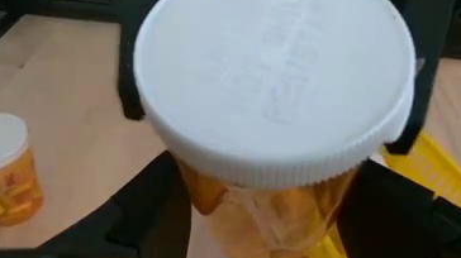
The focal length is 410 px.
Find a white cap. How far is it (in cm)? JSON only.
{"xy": [275, 51], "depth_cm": 6.4}
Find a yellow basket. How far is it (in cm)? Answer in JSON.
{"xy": [427, 166], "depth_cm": 28.1}
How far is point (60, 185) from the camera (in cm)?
30.4
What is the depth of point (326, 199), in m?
0.08
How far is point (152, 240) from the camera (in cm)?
6.6
